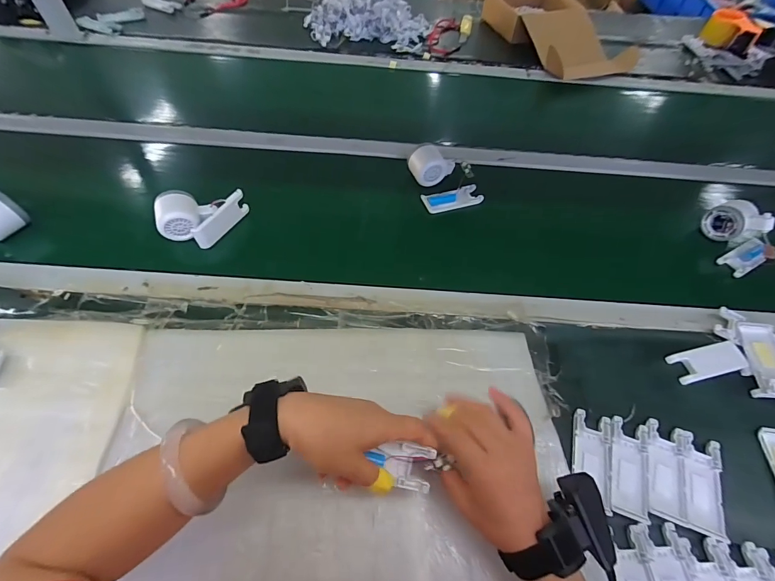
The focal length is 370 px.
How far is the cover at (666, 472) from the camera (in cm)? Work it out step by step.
Edge pixels: (657, 421), (662, 517)
Real span ≈ 10.9 cm
Span in pixels = √((662 − 657)² + (517 − 421)²) = 96 px
Distance from the camera = focal length × real span / span in pixels = 370 × 10.9 / 96 = 42.0 cm
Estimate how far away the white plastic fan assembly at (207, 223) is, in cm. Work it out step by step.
Edge pixels: (153, 211), (249, 209)
Real span ≈ 14.6 cm
Span in pixels = √((249 − 153)² + (211 − 209)²) = 96 px
Distance from the camera = focal length × real span / span in pixels = 370 × 14.6 / 96 = 56.3 cm
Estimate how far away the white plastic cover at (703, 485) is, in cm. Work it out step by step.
Edge pixels: (710, 441), (718, 539)
Real span ≈ 10.9 cm
Span in pixels = √((718 − 710)² + (539 − 441)²) = 98 px
Distance from the camera = focal length × real span / span in pixels = 370 × 10.9 / 98 = 41.2 cm
